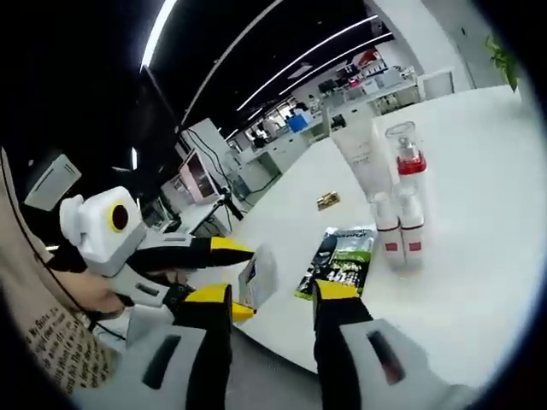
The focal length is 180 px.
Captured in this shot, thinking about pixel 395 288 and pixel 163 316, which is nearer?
pixel 163 316

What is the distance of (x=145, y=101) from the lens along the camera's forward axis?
504 millimetres

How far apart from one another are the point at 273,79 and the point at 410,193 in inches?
217.11

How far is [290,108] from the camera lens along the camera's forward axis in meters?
5.04

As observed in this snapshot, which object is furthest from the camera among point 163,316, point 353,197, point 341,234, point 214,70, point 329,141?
point 214,70

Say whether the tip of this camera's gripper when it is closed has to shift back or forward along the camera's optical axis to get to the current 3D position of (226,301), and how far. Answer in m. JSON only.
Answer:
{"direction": "back", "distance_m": 0.045}

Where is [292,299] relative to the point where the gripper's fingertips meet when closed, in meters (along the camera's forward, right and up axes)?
(0.144, 0.024, -0.103)

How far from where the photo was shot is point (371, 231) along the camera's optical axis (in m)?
0.28

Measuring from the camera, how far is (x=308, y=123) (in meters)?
2.82

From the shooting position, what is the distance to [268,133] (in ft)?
14.92

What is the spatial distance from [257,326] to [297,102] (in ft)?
19.52

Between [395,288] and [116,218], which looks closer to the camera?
[116,218]

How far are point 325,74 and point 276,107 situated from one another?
6.139 feet

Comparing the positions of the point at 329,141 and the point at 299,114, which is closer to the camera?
the point at 329,141

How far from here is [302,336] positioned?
0.20m

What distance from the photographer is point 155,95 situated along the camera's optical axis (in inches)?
18.29

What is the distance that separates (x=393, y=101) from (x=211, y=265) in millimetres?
4735

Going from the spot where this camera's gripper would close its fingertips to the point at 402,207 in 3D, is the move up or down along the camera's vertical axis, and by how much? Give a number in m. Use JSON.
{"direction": "up", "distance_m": 0.053}

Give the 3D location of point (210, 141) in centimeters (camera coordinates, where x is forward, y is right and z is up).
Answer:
(435.3, -160.8, 167.8)

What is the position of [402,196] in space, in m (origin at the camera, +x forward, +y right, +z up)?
(0.144, 0.128, 0.009)

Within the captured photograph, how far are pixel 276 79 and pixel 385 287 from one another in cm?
564.1

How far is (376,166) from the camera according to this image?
0.622ft

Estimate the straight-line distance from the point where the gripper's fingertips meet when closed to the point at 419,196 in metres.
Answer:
0.15

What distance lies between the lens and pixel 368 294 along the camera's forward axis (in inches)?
7.67

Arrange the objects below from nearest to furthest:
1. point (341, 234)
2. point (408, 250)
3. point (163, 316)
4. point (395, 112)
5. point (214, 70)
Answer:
point (163, 316), point (408, 250), point (341, 234), point (395, 112), point (214, 70)

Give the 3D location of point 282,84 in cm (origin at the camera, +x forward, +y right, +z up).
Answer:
(467.5, 33.2, 371.4)

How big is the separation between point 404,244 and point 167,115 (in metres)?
0.72
